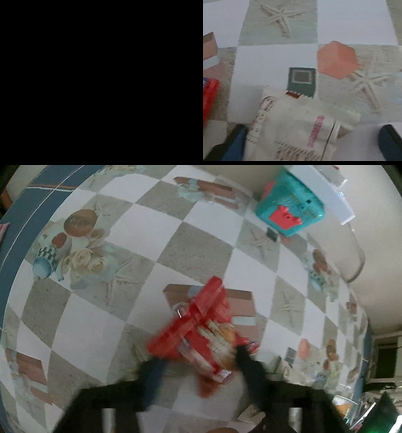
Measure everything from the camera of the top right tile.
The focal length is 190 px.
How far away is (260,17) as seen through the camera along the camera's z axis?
0.16m

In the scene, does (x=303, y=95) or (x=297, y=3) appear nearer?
(x=303, y=95)

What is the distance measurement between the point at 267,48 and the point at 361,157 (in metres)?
0.11

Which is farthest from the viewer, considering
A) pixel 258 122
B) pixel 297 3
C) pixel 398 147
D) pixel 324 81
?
pixel 297 3

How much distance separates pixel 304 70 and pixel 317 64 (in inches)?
0.42

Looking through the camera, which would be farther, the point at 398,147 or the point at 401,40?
the point at 401,40

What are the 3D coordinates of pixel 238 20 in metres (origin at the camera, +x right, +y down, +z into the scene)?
(-0.059, -0.054, 0.157)

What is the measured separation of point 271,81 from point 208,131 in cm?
6.2

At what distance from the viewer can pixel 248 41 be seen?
14.7cm

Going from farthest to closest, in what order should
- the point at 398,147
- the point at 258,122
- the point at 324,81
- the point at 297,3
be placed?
1. the point at 297,3
2. the point at 324,81
3. the point at 258,122
4. the point at 398,147

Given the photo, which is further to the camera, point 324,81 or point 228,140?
point 324,81

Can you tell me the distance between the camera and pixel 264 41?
0.15 m

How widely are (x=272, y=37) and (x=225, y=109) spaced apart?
6.8 centimetres

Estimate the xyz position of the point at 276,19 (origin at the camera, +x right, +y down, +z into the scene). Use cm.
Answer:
(-2.2, -5.3, 15.3)

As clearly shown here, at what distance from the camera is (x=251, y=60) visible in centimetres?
14.1

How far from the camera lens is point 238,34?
0.15m

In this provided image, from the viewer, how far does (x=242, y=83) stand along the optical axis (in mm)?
135

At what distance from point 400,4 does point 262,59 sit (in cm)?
13.7

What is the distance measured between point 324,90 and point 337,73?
0.052 ft

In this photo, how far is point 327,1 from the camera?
15.6cm

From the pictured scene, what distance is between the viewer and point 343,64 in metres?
0.13

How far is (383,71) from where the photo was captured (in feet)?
0.42

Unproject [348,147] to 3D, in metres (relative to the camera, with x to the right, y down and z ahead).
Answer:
(0.029, 0.044, 0.113)
